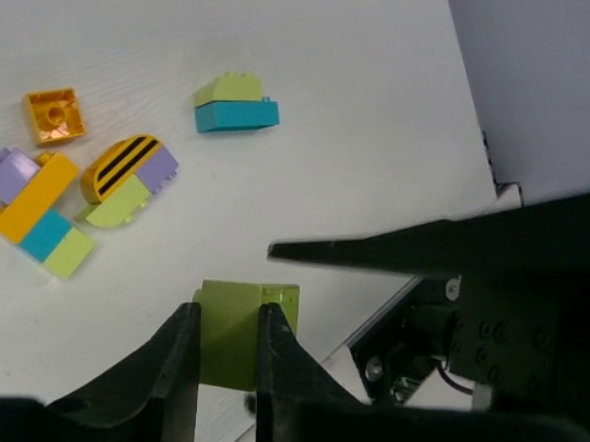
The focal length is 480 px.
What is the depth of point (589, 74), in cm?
55.3
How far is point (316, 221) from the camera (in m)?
0.475
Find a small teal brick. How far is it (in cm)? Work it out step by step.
Pixel: (53, 228)
Opposite edges: (30, 254), (61, 216)
Size in the image = sqrt((61 - 30)^2 + (254 - 216)^2) = 49 px
True size: about 3.1 cm
Depth = focal length * true size / size in the image = 480 * 3.1 / 49 = 30.4 cm
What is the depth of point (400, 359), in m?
0.546
